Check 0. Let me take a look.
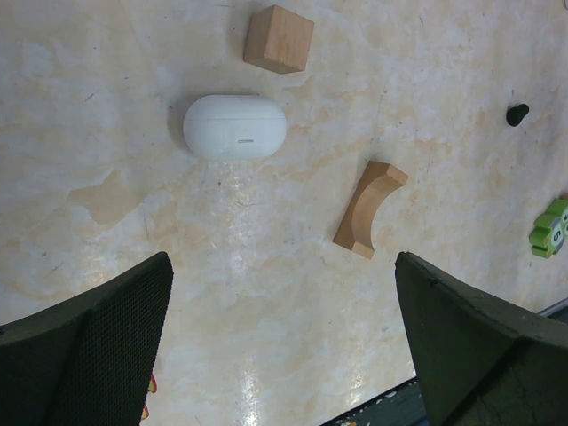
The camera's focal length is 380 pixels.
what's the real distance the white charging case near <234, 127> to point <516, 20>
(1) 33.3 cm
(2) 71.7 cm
1
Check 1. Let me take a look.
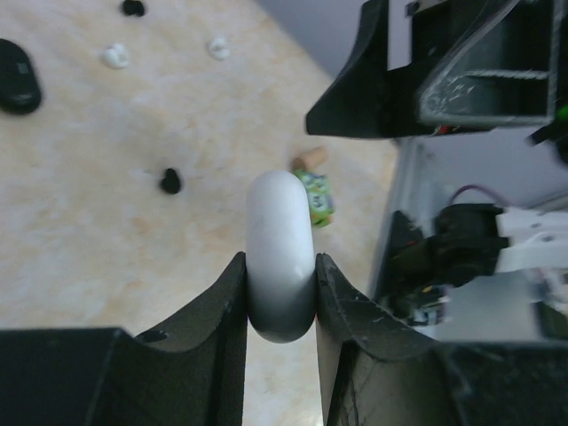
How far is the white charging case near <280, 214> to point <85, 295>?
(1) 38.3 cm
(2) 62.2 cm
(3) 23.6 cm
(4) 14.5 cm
3
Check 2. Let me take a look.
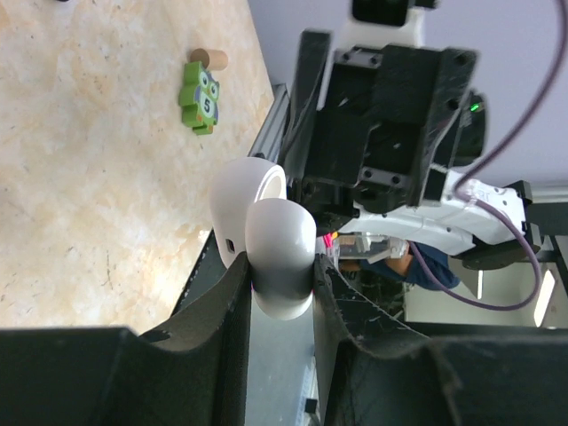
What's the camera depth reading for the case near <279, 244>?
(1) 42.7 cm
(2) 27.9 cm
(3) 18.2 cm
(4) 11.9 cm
4
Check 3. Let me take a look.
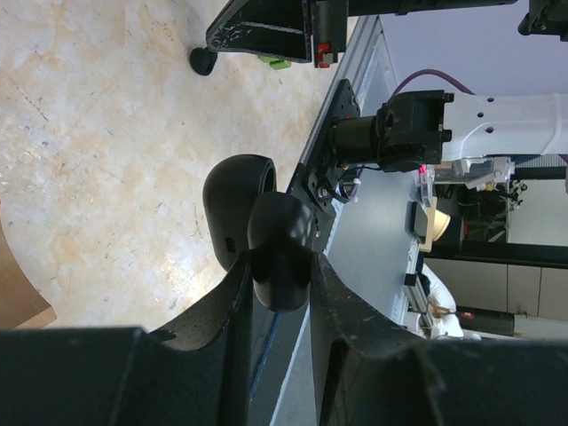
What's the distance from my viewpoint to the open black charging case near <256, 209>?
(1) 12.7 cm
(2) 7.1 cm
1
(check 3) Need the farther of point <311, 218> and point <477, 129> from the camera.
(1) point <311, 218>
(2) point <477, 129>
2
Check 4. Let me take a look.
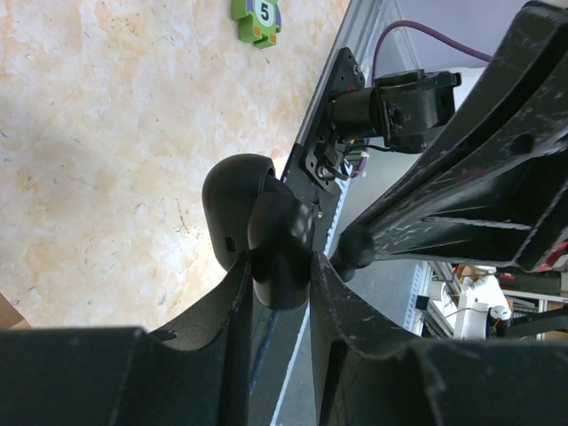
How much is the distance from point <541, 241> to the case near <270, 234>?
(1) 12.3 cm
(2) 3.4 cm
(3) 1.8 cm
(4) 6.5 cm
1
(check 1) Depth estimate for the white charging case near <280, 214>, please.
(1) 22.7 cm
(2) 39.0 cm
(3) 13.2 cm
3
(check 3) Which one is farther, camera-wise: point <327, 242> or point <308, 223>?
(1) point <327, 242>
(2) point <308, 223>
1
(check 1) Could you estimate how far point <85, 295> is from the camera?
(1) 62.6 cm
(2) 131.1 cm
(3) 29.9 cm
3
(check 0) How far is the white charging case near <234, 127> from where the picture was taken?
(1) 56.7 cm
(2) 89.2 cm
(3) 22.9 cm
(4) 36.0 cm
3
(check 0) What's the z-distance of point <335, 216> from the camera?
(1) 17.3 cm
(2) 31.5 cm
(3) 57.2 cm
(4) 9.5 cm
2
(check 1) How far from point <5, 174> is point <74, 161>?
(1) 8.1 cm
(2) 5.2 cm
2
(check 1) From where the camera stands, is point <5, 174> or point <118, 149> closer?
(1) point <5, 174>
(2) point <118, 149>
1
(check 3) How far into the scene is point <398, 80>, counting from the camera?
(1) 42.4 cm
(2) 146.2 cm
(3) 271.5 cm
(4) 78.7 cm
4
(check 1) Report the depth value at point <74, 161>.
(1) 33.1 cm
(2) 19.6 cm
1
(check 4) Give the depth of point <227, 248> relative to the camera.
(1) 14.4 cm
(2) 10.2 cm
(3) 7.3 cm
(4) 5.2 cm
1
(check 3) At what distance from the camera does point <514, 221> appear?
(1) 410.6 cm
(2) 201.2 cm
1
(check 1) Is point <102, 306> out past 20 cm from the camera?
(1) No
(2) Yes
2
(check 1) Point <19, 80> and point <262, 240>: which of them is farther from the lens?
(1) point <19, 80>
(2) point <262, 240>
1
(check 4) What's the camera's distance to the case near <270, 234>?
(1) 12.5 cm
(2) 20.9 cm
1
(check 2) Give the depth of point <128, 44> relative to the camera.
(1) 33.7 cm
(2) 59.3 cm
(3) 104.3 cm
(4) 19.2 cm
1
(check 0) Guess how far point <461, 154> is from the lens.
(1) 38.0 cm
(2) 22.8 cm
1
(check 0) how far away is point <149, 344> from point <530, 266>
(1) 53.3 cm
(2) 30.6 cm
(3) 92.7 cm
1
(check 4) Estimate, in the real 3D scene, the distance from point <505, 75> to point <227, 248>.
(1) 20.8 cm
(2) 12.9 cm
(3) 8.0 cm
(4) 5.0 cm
2
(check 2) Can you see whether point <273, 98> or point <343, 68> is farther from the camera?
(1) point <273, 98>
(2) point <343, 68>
1
